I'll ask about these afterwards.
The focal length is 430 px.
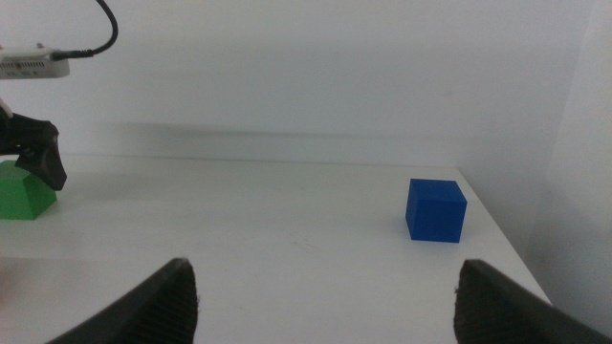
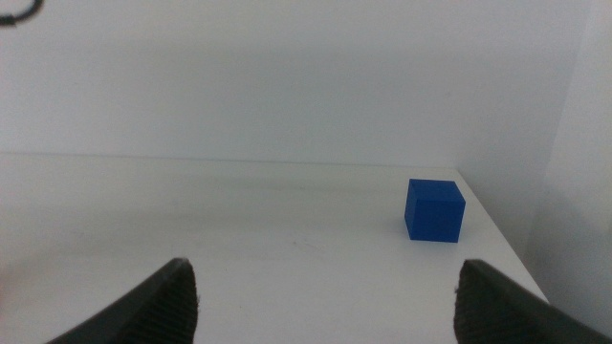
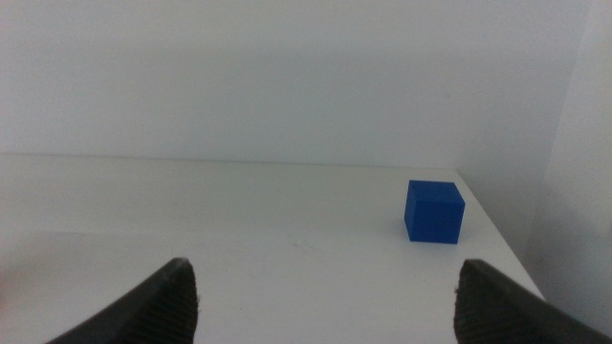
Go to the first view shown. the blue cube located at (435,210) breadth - 2.4 inches
